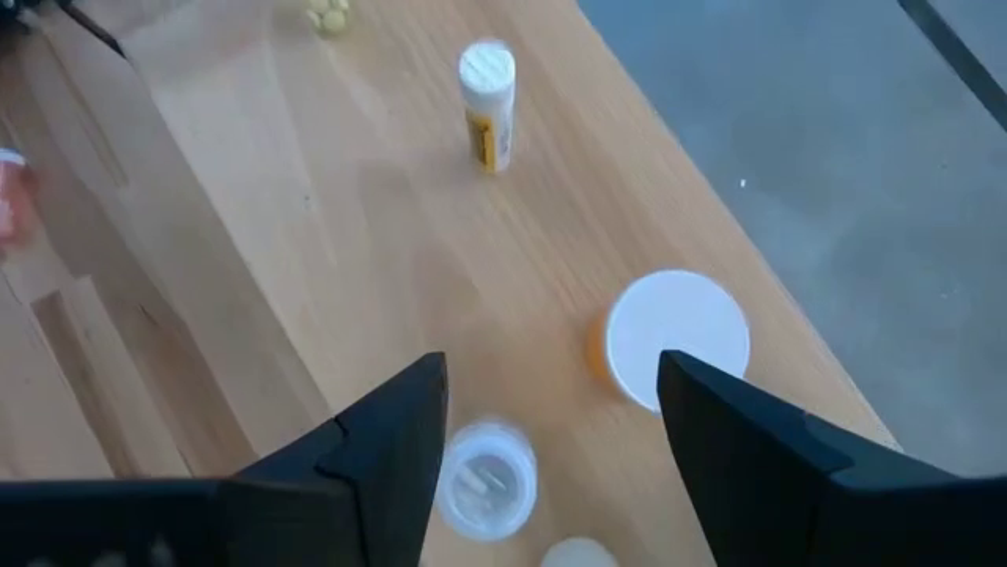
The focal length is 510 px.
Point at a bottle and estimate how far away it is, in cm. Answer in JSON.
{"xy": [488, 73], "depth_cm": 16.4}
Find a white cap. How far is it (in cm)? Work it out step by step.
Location: (677, 314)
Endpoints: (607, 362), (738, 308)
Size in the image = sqrt((738 - 607)**2 + (362 - 308)**2) = 142 px
Physical size ~ 4.5 cm
Depth = focal length * physical size / size in the image = 510 * 4.5 / 142 = 16.2 cm
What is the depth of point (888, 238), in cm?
124.8
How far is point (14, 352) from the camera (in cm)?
35.4
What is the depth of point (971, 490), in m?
0.042
